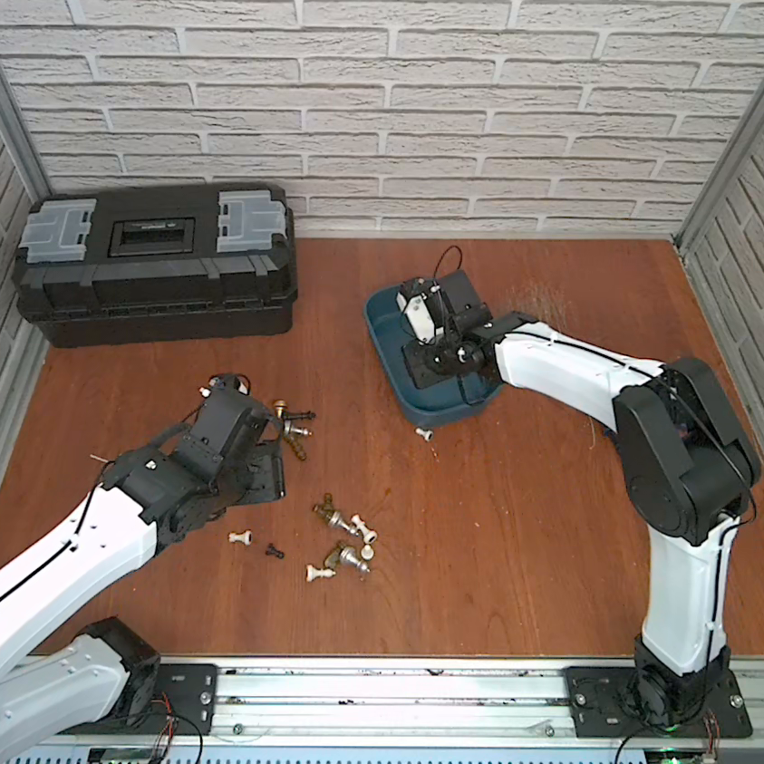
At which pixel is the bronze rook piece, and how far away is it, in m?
(331, 560), 0.850 m
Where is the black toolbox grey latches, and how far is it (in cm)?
(184, 259), 95.5 cm
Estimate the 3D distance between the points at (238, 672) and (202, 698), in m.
0.051
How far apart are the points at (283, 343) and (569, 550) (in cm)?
51.7
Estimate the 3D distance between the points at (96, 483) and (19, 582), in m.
0.095
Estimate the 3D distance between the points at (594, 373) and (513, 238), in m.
0.665
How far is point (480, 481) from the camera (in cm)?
93.3
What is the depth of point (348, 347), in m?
1.078
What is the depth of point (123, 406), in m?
1.006
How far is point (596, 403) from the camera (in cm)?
59.6
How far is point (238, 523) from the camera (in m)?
0.890
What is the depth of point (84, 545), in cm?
50.5
